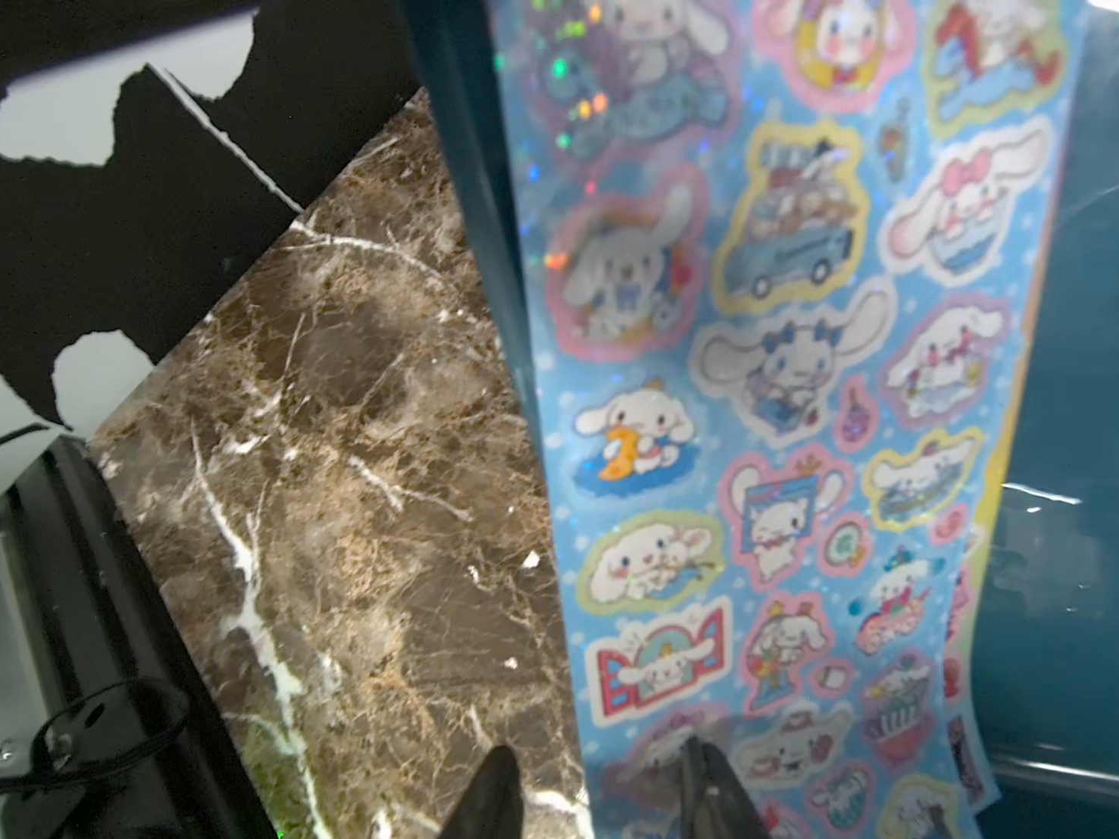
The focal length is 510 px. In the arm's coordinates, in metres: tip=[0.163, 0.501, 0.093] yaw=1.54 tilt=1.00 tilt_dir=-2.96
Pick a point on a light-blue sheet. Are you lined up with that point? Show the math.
Light-blue sheet: at (783, 395)
Spot straight below the gripper: (598, 762)
Error right in the image: about 0.041 m
Error up in the image: about 0.044 m
Image right, in the arm's axes = (cos(yaw), sin(yaw)) = (cos(1.54), sin(1.54)) = (0.031, 1.000)
Image up, in the arm's axes = (-sin(yaw), cos(yaw)) = (-1.000, 0.031)
Move = error right * image right + error up * image up = 0.041 * (0.031, 1.000) + 0.044 * (-1.000, 0.031) = (-0.043, 0.042) m
Goal = tip + move = (0.163, 0.501) + (-0.043, 0.042) = (0.120, 0.543) m
Length of the move = sqrt((-0.043)^2 + 0.042^2) = 0.060 m
Lined up (within 0.02 m)? 0.060 >= 0.02, so no
